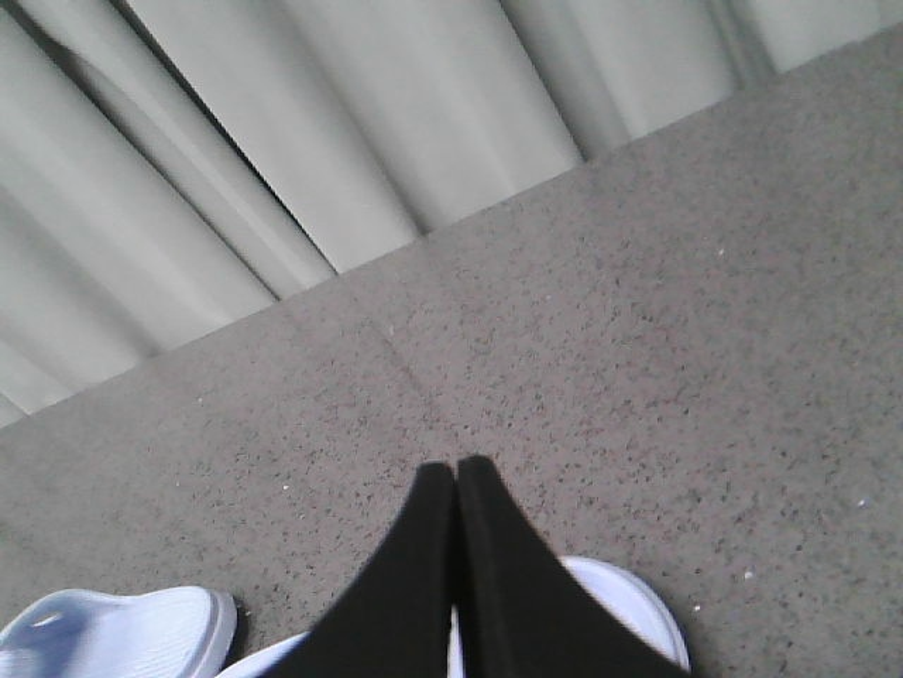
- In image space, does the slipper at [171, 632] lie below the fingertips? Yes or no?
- Yes.
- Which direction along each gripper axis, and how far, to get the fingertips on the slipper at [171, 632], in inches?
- Left: 6.1 inches, down: 8.8 inches, forward: 8.1 inches.
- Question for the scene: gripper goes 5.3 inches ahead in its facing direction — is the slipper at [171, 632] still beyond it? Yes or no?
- Yes.
